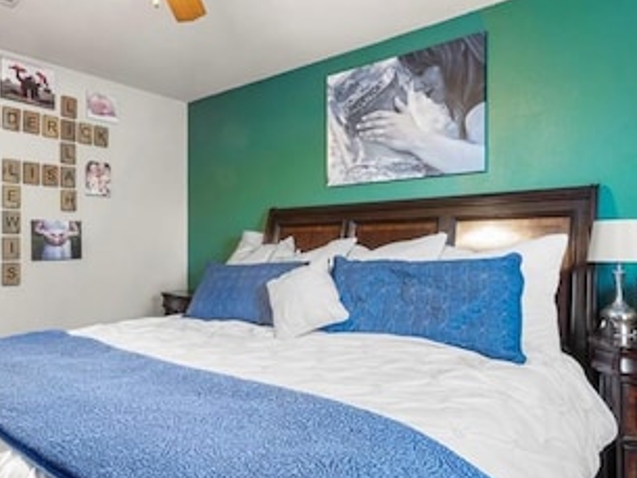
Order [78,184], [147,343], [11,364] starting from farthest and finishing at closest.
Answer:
[78,184] > [147,343] > [11,364]

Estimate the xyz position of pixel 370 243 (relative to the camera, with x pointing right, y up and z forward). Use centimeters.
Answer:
(28, -3, 321)

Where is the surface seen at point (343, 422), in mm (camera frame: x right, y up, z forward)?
(44, -404, 1153)

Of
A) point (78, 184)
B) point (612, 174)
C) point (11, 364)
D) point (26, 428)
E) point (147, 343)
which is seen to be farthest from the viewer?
point (78, 184)

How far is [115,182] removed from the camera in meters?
3.87

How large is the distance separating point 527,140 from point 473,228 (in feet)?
1.67

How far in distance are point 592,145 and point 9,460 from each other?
272 cm

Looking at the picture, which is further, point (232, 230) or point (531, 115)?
point (232, 230)

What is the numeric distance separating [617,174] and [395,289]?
1.17 m

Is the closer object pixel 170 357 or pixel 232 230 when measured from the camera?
pixel 170 357

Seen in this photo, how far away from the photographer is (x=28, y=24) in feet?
9.31

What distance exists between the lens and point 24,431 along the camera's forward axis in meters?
1.09

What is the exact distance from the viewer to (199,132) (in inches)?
172

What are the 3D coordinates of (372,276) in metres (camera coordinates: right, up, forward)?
(0.23, -0.18, 2.49)

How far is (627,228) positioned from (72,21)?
2.91m

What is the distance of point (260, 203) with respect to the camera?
3930mm

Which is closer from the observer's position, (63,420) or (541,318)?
(63,420)

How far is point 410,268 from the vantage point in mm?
2420

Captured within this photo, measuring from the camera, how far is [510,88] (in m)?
2.93

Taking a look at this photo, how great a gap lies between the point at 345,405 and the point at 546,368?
39.9 inches

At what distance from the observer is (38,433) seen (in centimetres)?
106

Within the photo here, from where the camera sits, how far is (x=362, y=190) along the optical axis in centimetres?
342

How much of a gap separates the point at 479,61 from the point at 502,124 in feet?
1.19
